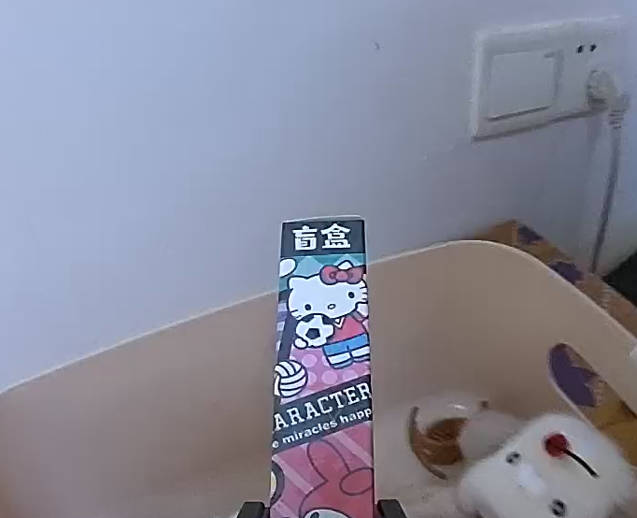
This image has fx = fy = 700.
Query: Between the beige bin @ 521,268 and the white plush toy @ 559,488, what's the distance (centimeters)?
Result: Approx. 13.6 cm
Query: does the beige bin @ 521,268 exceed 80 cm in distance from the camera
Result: No
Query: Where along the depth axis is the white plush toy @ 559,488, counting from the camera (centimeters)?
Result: Approx. 26.0 cm
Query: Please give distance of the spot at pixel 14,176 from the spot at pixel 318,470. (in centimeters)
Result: Approx. 30.3 cm
